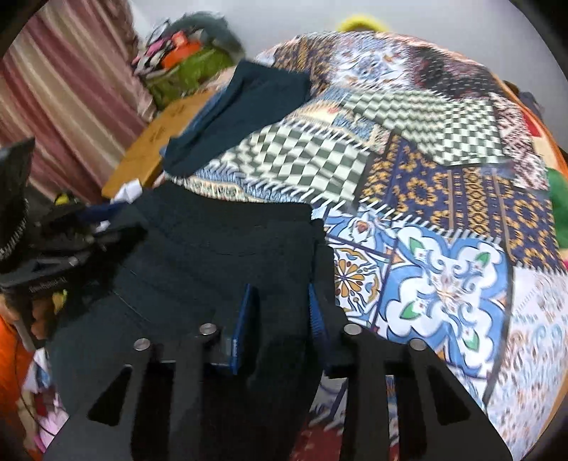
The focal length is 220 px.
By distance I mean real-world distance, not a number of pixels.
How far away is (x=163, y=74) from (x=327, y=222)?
1.627 m

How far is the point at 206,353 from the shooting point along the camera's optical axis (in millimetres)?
65

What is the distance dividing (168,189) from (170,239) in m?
0.059

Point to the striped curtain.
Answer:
(71, 89)

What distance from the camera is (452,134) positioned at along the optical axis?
0.233 m

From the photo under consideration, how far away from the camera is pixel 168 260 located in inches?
5.80

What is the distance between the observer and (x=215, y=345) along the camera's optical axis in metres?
0.070

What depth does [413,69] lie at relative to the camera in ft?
1.022

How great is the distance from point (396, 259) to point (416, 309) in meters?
0.045

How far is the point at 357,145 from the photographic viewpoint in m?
0.230

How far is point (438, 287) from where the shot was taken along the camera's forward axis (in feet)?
0.483

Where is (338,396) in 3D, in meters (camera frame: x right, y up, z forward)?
(0.037, -0.099, 0.104)

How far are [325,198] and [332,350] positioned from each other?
148 mm

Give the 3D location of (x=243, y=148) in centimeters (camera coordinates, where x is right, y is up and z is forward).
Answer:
(-4.3, 11.1, 26.3)

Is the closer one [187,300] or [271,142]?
[187,300]

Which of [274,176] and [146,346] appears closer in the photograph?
[146,346]

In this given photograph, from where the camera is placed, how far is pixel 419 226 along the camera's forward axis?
7.27 inches

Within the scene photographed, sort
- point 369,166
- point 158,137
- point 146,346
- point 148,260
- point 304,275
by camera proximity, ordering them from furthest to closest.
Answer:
point 158,137 > point 369,166 > point 148,260 > point 304,275 > point 146,346
